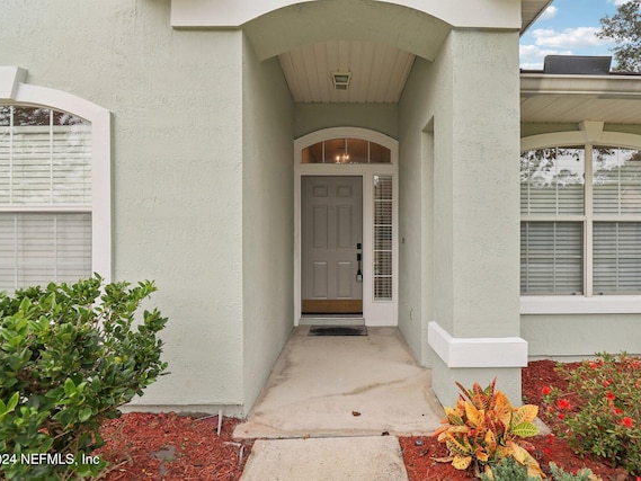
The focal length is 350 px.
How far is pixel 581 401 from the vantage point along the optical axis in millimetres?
2760

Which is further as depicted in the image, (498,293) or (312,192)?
(312,192)

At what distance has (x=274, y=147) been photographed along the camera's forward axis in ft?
12.9

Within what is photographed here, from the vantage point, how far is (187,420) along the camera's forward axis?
8.82ft

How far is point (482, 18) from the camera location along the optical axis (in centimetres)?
264

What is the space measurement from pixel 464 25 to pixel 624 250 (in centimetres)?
330

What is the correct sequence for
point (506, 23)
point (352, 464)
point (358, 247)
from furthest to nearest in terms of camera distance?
point (358, 247), point (506, 23), point (352, 464)

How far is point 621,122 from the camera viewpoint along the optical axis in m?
3.85

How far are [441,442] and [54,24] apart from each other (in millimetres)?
4254

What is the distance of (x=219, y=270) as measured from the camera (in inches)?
109

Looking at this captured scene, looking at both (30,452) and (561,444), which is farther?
(561,444)

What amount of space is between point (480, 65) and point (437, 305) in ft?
6.46

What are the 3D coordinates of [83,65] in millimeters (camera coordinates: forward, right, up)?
(2853, -1853, 1371)

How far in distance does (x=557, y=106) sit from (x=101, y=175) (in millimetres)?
4251

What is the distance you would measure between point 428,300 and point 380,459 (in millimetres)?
1799

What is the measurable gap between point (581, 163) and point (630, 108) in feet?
2.22

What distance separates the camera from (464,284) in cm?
264

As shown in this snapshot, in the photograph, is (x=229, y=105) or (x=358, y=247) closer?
(x=229, y=105)

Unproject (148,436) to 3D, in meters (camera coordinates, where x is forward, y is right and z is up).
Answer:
(2.49, -1.19, -1.35)

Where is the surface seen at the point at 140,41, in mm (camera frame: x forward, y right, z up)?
(2819, -1404, 1558)

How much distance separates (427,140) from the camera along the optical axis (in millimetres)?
3659

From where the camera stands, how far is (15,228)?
9.80 ft

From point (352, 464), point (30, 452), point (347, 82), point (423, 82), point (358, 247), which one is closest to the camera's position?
point (30, 452)
